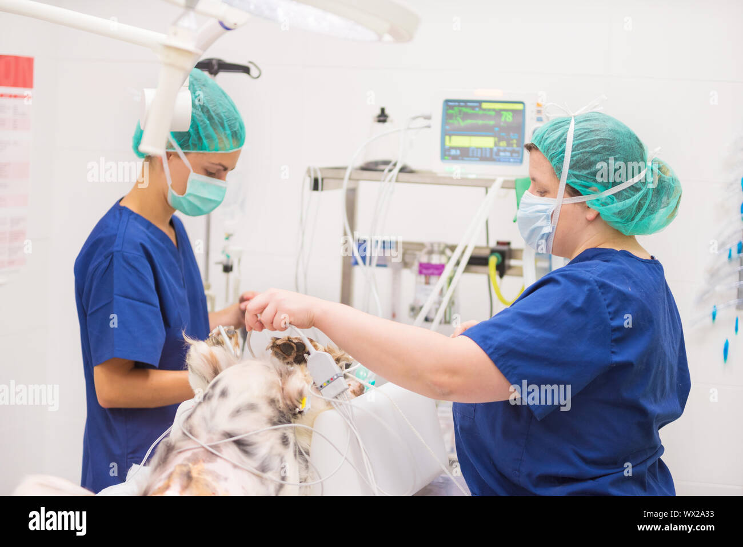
- Is the patient monitor at pixel x=483, y=132 small enough across to fit a 44 centimeters opening? Return a boolean.
- True
- Is the surgical mask ear loop at pixel x=567, y=163 small enough across to fit a 2 centimeters opening? Return a boolean.
- True
- How long is the white face mask at pixel x=549, y=208, as best you can tell?
- 26 centimeters
